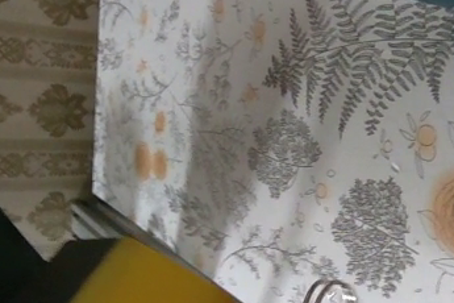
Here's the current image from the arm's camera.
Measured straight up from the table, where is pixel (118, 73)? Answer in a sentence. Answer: Its height is 0.0 centimetres.
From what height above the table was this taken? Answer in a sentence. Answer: The camera is at 20.6 centimetres.
